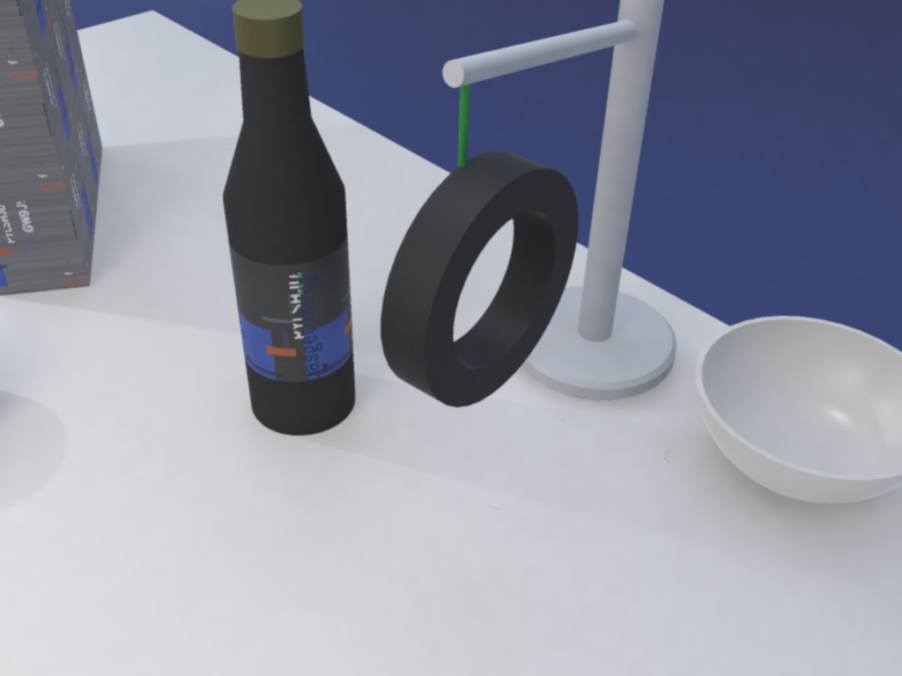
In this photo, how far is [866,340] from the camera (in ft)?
1.840

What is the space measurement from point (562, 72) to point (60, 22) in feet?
7.429

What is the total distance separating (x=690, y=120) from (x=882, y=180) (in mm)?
497

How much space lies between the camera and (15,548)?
1.615 ft

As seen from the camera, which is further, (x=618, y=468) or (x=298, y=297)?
(x=618, y=468)

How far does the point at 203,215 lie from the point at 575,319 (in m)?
0.292

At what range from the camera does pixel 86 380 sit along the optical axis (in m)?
0.590

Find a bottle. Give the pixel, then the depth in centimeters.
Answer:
(287,234), 47.6 centimeters

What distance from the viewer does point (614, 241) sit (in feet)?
1.844

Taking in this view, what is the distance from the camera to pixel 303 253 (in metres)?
0.485

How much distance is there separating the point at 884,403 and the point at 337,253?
1.022 ft

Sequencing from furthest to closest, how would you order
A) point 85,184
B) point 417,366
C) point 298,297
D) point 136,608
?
point 85,184, point 298,297, point 136,608, point 417,366

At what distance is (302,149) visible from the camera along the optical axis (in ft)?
1.526

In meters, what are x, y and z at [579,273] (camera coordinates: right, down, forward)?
(0.088, -0.044, 0.688)

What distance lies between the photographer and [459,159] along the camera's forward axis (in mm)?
416

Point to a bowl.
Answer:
(805, 407)

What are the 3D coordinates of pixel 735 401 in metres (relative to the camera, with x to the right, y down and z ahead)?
(0.161, 0.036, 0.570)

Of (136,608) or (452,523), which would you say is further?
(452,523)

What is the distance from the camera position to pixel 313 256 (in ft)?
1.602
